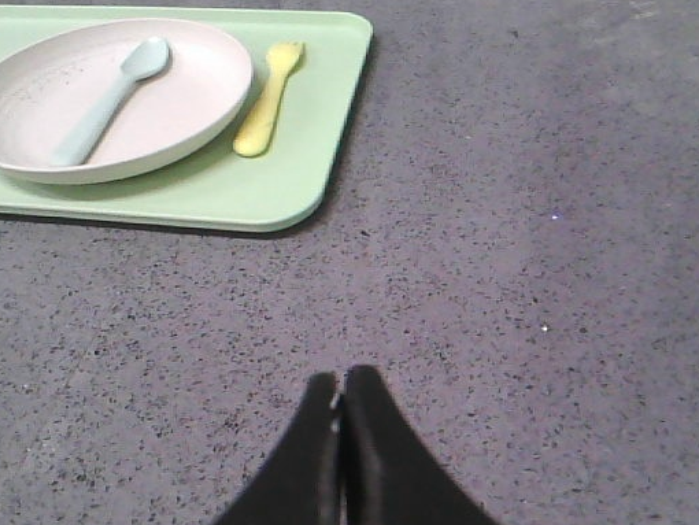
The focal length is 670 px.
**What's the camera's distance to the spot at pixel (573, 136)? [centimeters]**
43.4 cm

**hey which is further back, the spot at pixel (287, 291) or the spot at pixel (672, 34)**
the spot at pixel (672, 34)

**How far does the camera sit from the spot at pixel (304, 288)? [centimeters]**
35.2 cm

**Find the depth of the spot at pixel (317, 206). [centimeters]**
38.6 cm

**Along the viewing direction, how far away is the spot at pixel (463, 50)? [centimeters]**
52.4 cm

